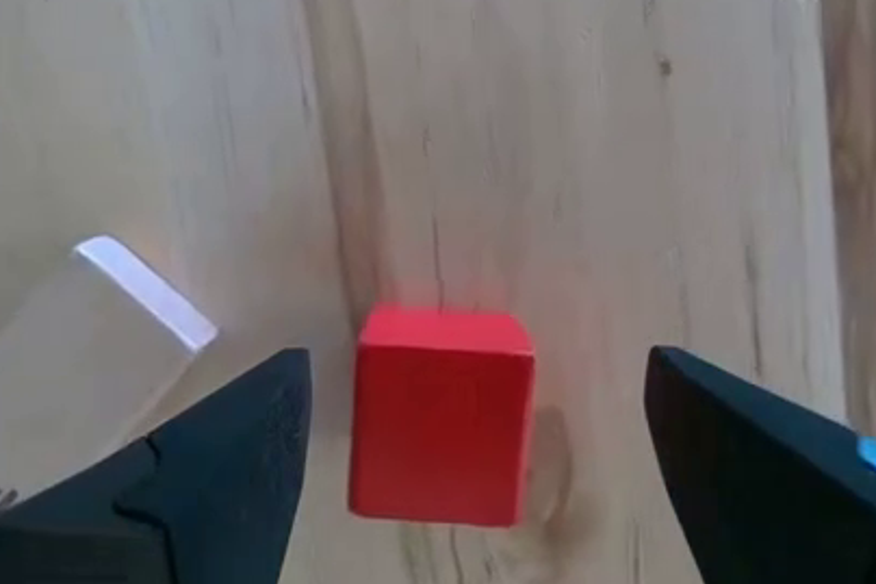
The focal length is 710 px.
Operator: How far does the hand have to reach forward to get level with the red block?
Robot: 0.2 inches
